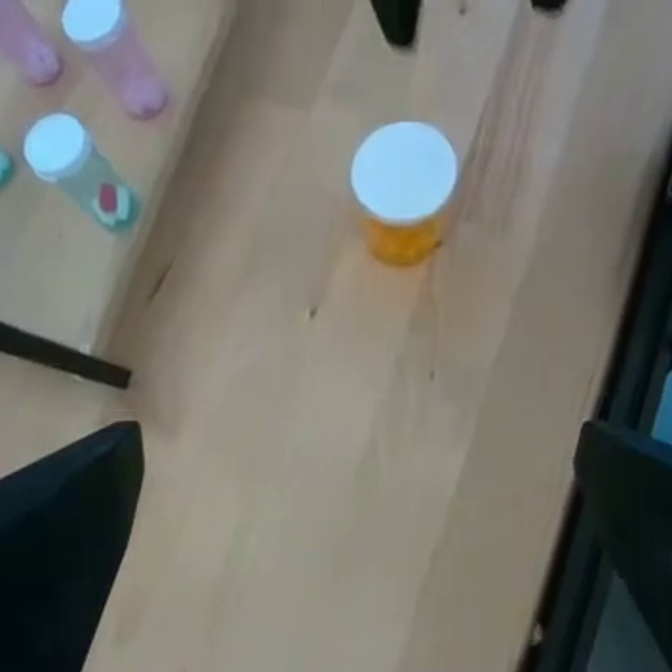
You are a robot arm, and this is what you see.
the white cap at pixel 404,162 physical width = 0.045 meters
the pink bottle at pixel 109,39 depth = 0.262 meters
